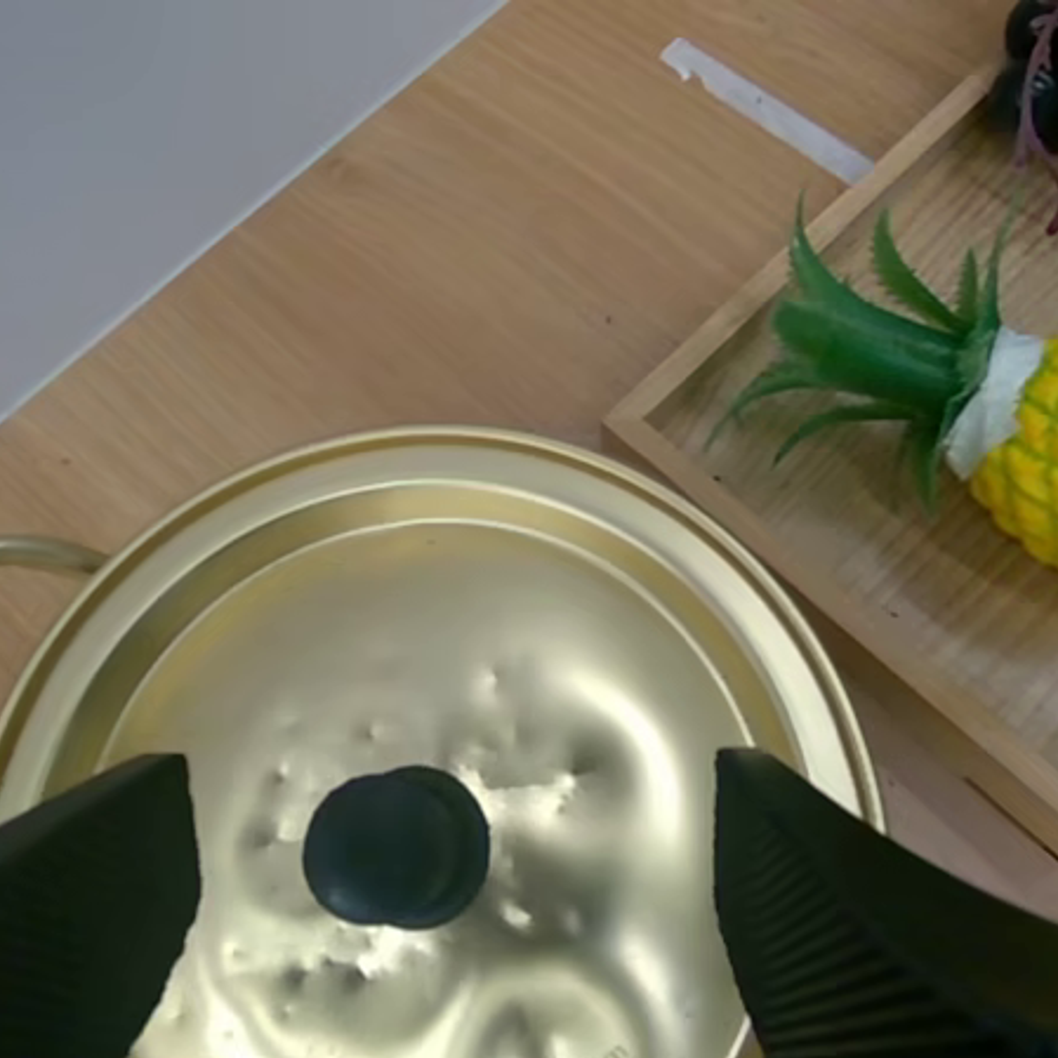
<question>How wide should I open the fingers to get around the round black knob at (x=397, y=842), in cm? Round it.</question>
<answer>3 cm</answer>
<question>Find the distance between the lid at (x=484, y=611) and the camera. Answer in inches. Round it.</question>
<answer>7 in</answer>
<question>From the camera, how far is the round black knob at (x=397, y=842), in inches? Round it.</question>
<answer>6 in</answer>
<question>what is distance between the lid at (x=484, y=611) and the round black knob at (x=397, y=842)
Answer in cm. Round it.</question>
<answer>5 cm</answer>
